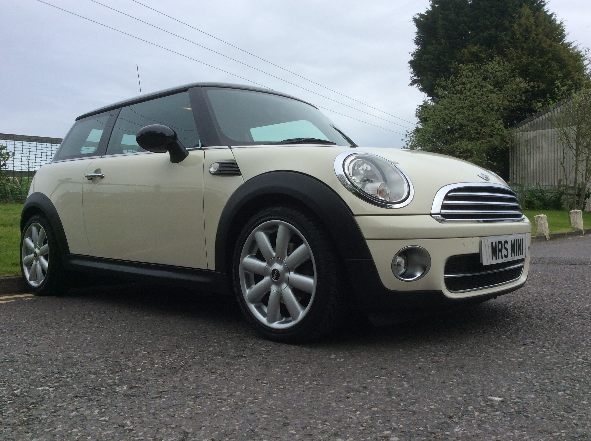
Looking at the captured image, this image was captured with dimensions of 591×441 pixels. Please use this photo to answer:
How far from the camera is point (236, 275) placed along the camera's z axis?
3.04 metres

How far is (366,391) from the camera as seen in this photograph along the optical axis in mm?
2145

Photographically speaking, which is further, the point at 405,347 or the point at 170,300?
the point at 170,300

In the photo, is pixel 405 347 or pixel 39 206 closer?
pixel 405 347

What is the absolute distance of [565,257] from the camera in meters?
7.32

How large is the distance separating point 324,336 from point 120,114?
2546mm

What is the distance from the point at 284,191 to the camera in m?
2.81

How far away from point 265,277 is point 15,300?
2.68 metres

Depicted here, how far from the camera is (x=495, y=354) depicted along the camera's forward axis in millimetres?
2596

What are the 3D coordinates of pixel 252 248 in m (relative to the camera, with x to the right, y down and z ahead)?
(-0.24, 0.16, 2.99)

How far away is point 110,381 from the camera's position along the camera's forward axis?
236 cm

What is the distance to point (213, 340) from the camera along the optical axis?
3023 millimetres

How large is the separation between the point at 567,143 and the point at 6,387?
2646 cm

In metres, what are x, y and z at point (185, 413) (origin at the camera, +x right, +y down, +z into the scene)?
(-0.40, 0.71, 1.98)

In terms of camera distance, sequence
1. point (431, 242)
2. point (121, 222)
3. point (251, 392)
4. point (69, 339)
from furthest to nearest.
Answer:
point (121, 222) > point (69, 339) > point (431, 242) > point (251, 392)

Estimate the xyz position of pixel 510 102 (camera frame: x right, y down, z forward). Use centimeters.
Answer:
(1309, -722, 3288)

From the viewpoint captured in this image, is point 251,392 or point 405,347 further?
point 405,347

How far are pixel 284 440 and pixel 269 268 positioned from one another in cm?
122

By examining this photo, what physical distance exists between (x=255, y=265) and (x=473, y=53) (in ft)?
117

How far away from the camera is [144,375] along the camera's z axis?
2426 mm

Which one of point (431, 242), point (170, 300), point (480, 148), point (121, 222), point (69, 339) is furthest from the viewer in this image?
point (480, 148)

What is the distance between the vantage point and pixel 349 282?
2.69 m

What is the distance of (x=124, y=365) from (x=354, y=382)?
1.12 metres
